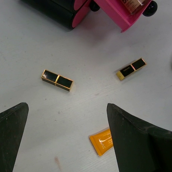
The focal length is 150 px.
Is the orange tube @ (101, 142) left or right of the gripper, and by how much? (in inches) Right by 3 in
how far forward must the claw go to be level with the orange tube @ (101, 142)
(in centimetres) 3 cm
